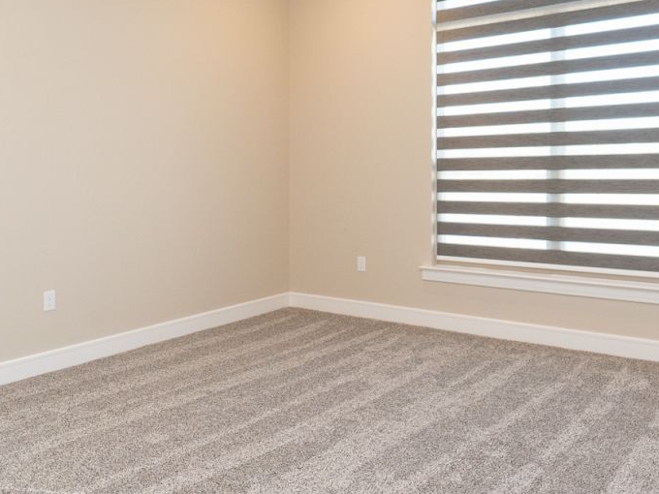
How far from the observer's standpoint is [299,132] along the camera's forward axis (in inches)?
222

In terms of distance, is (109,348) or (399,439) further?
(109,348)

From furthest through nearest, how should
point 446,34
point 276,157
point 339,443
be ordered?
1. point 276,157
2. point 446,34
3. point 339,443

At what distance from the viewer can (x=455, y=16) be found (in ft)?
15.5

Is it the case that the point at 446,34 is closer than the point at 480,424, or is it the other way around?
the point at 480,424

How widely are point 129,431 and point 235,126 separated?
2692 millimetres

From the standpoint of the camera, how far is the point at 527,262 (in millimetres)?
4631

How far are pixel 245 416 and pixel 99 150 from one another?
1.99 metres

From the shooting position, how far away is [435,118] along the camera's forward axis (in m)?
4.91

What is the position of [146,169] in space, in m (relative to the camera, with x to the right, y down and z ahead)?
(-1.27, -0.56, 4.55)

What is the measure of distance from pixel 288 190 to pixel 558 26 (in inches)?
101

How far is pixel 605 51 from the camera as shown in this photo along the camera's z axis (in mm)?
4117

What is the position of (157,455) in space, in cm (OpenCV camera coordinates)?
(-72, 85, 293)

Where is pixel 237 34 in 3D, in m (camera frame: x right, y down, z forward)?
(-0.73, -1.70, 5.11)

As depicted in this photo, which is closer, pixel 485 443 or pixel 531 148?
pixel 485 443

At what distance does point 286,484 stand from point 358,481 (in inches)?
10.8

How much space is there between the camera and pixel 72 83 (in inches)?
158

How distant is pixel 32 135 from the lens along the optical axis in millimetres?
3856

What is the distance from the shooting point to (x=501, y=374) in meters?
4.01

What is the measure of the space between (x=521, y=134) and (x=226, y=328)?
2557mm

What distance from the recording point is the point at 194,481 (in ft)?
8.86

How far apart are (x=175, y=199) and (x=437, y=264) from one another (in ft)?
6.51

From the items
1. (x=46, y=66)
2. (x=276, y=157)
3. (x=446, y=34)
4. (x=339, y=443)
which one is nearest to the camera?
(x=339, y=443)
